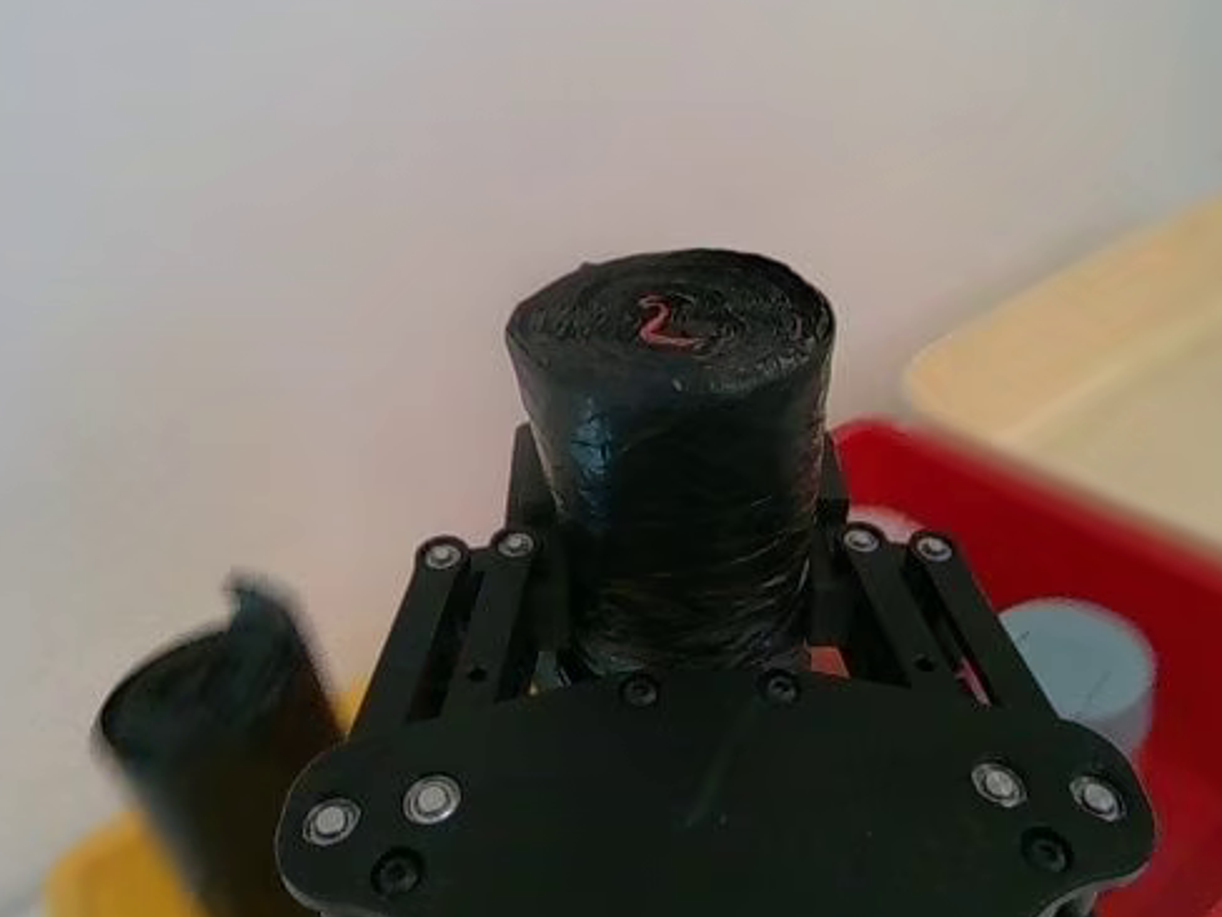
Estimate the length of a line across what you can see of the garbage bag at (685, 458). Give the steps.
Real size ≈ 4.1 cm
Edge pixels: (544, 467), (821, 451)
Apparent size = √((821 − 544)² + (467 − 451)²) = 277 px
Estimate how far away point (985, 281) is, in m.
0.555
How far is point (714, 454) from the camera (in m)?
0.135
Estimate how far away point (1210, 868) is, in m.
0.306
